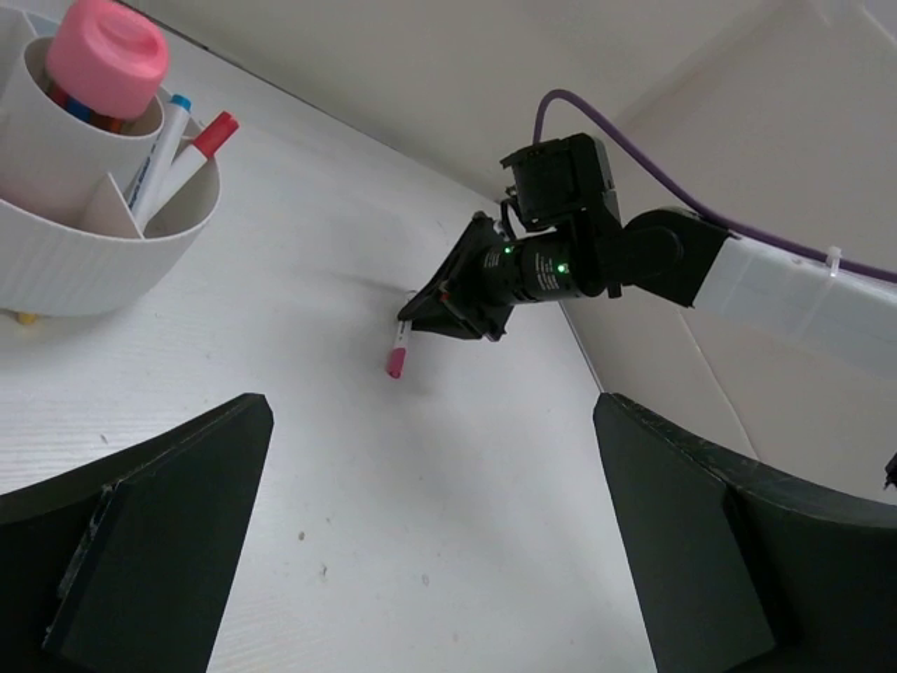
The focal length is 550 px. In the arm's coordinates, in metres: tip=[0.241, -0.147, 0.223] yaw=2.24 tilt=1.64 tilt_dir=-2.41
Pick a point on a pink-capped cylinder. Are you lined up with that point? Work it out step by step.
Pink-capped cylinder: pixel (107, 59)
Going straight down, the gripper lands at: (127, 609)
Gap right in the image ≈ -0.129 m
Gap up in the image ≈ 0.164 m
Image right, in the arm's axes = (cos(yaw), sin(yaw)) = (cos(2.24), sin(2.24)) = (-0.620, 0.784)
Image up, in the arm's axes = (-sin(yaw), cos(yaw)) = (-0.784, -0.620)
Move = gap right × image right + gap up × image up = -0.129 × (-0.620, 0.784) + 0.164 × (-0.784, -0.620) = (-0.049, -0.203) m
Goal = tip + move = (0.241, -0.147) + (-0.049, -0.203) = (0.192, -0.350) m
Distance to move = √((-0.049)² + (-0.203)²) = 0.209 m
Lined up (within 0.02 m)? 0.209 ≥ 0.02, so no
